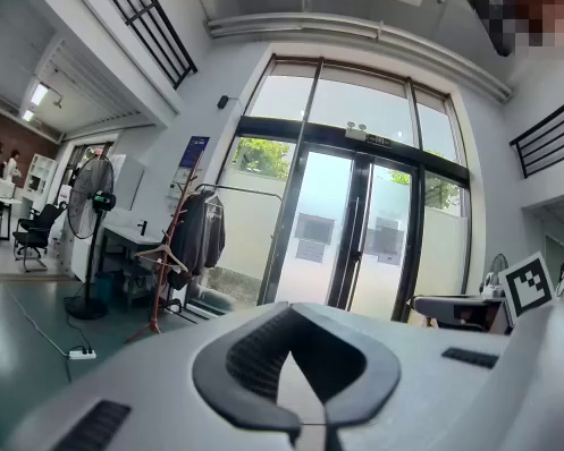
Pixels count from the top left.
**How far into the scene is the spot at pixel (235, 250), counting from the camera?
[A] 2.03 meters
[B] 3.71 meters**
[A] 2.03 meters

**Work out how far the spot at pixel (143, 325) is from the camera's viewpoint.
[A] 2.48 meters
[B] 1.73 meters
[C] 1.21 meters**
[C] 1.21 meters

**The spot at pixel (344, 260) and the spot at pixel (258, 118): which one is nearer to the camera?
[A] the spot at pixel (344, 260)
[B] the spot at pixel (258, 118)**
[A] the spot at pixel (344, 260)

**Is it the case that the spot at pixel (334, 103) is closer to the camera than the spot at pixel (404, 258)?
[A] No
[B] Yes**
[A] No

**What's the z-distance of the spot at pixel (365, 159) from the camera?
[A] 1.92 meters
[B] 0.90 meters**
[A] 1.92 meters

